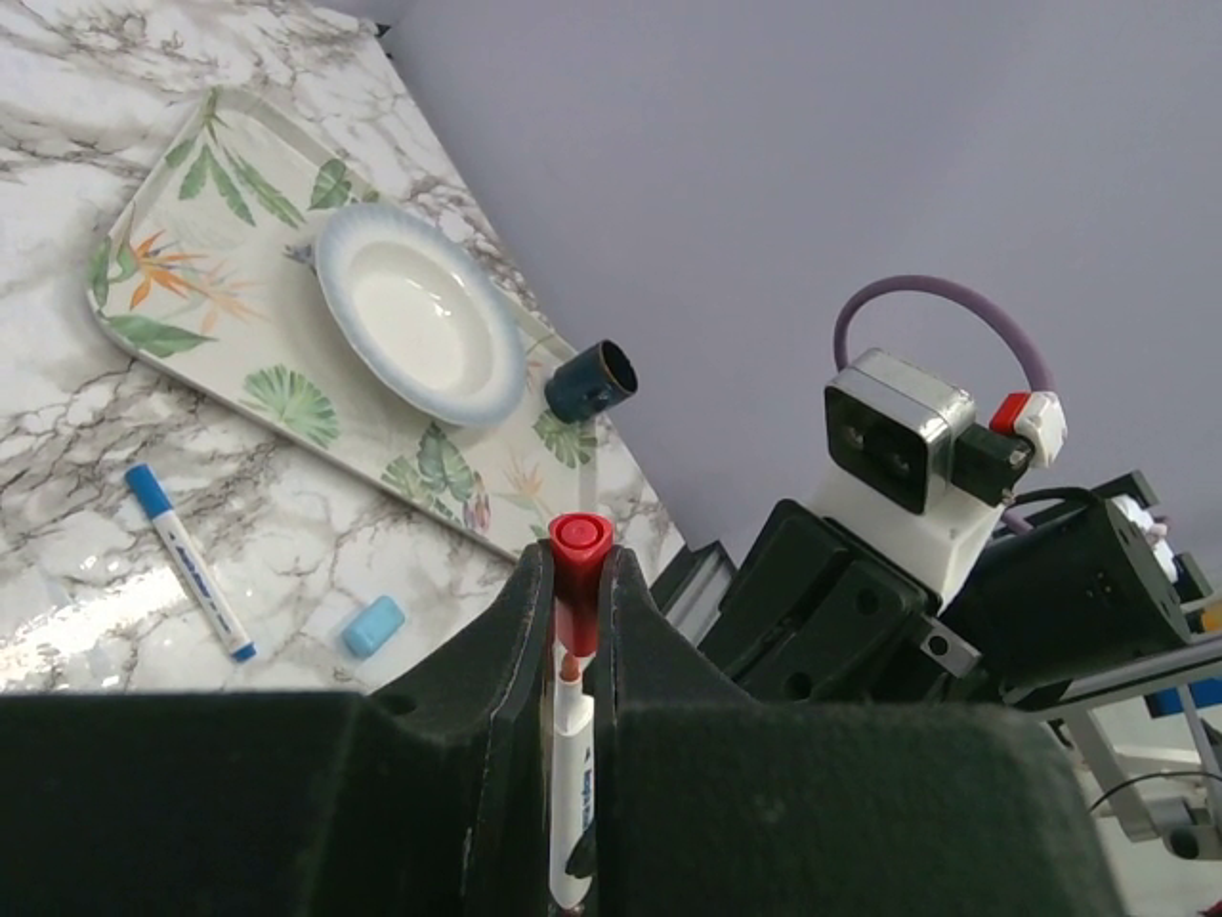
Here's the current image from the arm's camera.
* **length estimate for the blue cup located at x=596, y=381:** 10 centimeters
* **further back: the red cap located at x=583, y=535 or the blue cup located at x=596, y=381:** the blue cup
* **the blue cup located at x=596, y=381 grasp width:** 6 centimeters
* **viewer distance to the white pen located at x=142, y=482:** 41 centimeters
